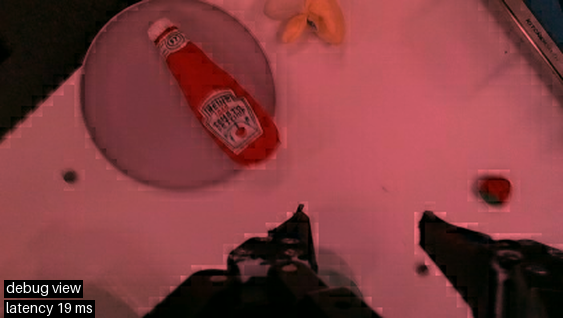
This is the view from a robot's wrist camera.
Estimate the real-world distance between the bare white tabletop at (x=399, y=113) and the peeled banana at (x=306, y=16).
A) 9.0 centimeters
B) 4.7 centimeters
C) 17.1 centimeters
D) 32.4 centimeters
C
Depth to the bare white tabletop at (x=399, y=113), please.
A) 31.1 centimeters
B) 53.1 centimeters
B
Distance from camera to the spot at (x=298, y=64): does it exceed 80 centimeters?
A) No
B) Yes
A
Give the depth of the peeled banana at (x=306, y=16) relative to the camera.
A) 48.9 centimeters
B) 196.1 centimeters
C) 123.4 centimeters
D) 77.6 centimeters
A
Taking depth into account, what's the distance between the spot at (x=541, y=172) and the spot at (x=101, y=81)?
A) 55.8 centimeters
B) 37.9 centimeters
A
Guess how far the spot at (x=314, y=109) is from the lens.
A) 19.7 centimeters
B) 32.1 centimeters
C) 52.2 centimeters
C
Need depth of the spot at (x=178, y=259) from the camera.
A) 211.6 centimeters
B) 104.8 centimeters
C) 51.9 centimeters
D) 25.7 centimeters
C
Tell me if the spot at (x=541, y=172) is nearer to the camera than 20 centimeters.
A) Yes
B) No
B
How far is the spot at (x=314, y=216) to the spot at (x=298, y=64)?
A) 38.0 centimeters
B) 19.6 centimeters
B
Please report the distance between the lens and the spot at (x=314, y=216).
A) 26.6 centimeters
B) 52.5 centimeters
B
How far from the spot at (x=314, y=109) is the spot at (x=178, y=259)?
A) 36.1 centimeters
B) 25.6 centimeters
B
